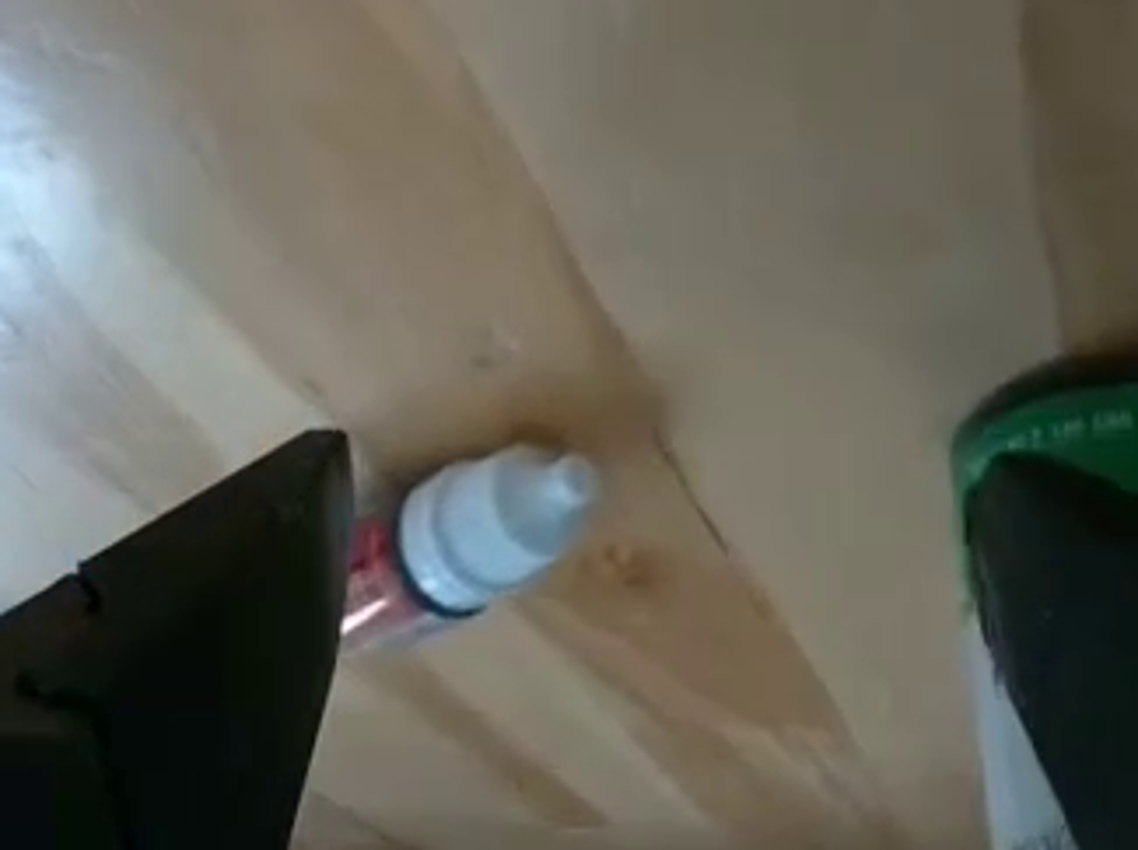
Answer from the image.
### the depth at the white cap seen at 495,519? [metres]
Depth: 0.13 m.

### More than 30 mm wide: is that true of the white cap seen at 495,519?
No.

